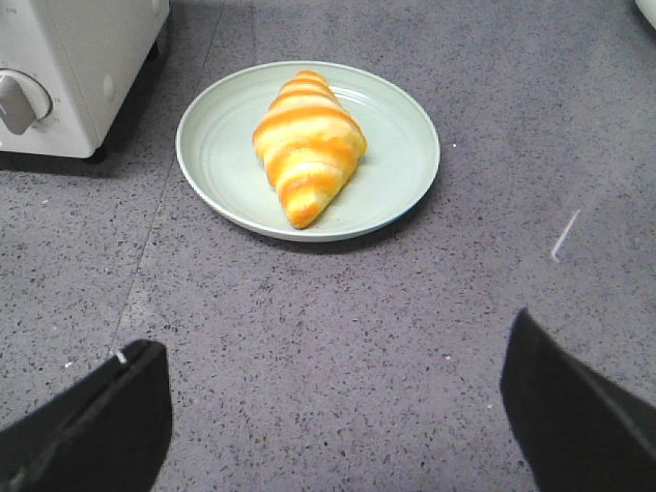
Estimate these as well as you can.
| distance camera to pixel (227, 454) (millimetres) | 269 |
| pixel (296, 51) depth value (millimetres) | 504 |
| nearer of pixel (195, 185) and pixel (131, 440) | pixel (131, 440) |
